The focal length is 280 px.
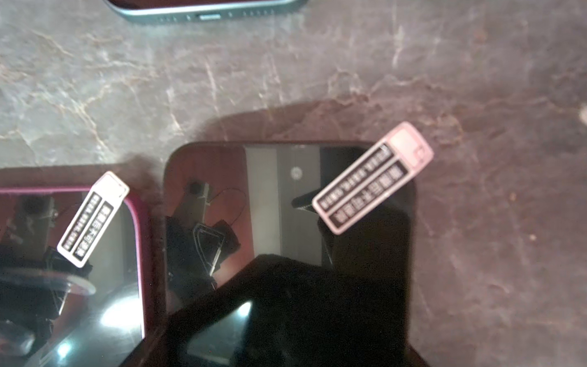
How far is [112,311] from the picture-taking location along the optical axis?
3.33 inches

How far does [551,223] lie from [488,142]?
0.033 meters

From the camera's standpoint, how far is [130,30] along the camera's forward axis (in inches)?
3.54

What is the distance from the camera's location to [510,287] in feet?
0.331

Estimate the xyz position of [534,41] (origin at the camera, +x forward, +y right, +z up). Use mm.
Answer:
(96, 76, 42)

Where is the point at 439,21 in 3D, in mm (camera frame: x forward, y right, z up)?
(94, 46, 49)

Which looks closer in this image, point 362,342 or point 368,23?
point 362,342

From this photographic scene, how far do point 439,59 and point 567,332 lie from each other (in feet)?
0.314

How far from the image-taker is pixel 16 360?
8.5 centimetres

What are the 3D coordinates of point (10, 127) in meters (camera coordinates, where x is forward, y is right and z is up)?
(0.090, -0.102, 0.019)

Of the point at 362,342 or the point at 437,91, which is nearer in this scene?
the point at 362,342

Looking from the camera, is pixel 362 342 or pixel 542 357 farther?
pixel 542 357

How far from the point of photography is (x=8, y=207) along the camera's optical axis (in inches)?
3.16

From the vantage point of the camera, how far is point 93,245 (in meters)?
0.083

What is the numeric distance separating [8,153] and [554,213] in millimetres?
189

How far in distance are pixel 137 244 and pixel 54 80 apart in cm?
6.3

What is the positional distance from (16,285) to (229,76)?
96 millimetres

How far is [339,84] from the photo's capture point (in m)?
0.094

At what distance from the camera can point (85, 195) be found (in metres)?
0.082

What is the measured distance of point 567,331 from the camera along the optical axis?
0.336 ft

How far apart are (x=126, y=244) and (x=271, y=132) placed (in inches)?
2.27
